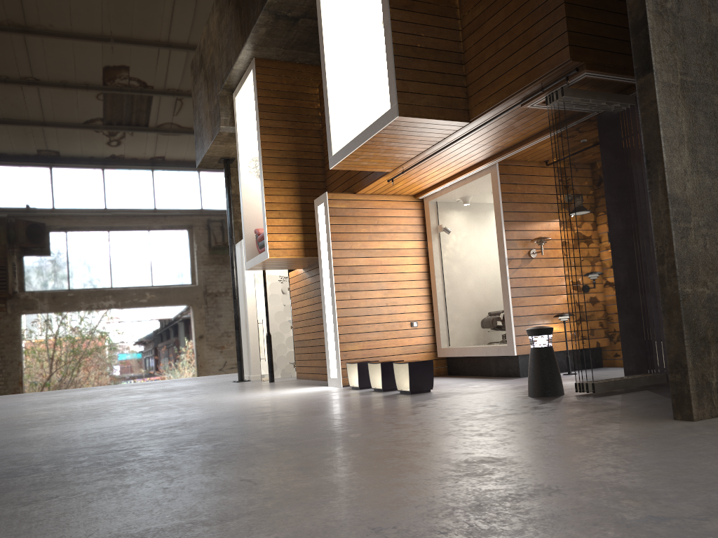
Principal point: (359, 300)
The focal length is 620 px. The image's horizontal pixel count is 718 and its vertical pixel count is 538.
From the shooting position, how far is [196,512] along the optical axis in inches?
107

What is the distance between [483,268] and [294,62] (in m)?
4.97

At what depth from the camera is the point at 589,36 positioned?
18.9 ft

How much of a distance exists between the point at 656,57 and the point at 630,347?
9.55ft

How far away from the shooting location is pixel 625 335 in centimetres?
607

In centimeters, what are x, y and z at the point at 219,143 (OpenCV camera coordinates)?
(-294, -330, 1307)

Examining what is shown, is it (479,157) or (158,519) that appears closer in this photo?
(158,519)

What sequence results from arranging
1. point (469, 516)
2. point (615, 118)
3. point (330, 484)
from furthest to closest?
point (615, 118) → point (330, 484) → point (469, 516)

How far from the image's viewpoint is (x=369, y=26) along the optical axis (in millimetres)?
8798

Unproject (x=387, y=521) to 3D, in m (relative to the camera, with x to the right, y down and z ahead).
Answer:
(0.11, 0.84, 2.35)

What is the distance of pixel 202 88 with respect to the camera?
13.7 meters

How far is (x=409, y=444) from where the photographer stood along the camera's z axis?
4.00 metres

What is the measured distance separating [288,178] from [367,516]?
9.00 m

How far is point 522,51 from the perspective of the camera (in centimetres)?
620

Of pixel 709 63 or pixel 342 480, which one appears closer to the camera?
pixel 342 480

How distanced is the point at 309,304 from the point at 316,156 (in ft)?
9.42

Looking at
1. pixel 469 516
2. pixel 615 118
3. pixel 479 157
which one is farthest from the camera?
pixel 479 157

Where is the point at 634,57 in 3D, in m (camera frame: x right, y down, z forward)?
(1.90, -1.67, 4.28)

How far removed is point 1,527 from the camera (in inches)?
107

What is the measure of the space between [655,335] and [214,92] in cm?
980

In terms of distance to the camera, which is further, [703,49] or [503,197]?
[503,197]

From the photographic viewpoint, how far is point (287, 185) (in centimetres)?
1082

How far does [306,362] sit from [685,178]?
30.2 ft
